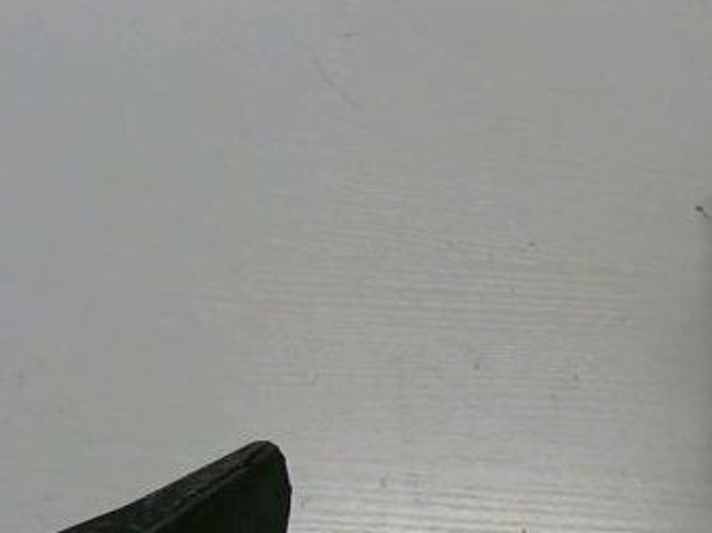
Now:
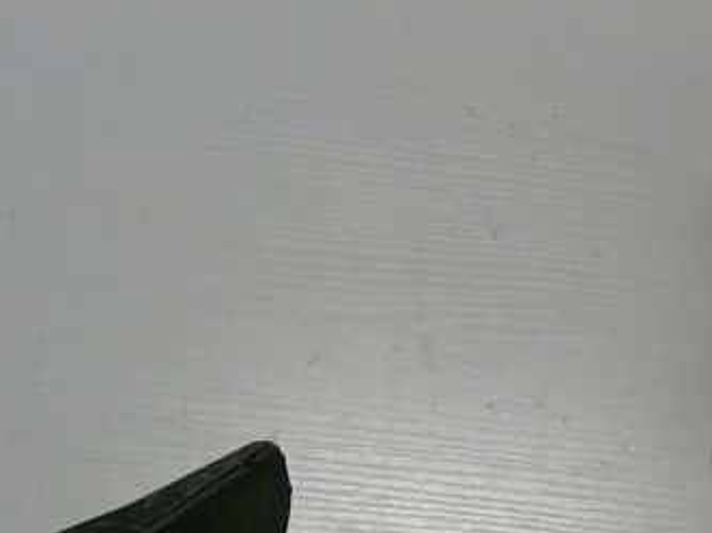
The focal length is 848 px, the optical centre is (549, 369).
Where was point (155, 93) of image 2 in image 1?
[154, 251]
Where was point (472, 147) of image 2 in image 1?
[453, 281]
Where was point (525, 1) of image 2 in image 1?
[501, 134]
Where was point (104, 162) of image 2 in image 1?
[107, 321]
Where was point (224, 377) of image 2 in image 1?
hidden
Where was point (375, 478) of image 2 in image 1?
out of view
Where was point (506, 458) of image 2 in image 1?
out of view
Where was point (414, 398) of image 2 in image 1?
out of view
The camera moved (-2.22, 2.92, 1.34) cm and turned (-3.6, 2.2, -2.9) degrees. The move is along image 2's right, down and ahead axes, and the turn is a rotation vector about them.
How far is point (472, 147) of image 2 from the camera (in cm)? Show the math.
Same point in image 1: (453, 281)
Lens distortion: small
Without the rotation = (453, 281) rotated by (3.6, -2.2, 2.9) degrees = (425, 220)
Parallax in y = 220 - 147 = 73 px
Pixels from centre = 220 - 369 = -149 px
Depth = (focal length * move down - pixels from centre * move ahead) / parallax = (848 * 2.92 - (-149) * 1.34) / 73 = (2476.16 - (-199.66)) / 73 = 2675.82 / 73 = 36.7 cm
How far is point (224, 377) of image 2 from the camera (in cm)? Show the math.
Same point in image 1: hidden, so can't triangulate
Estimated depth: about 30.3 cm
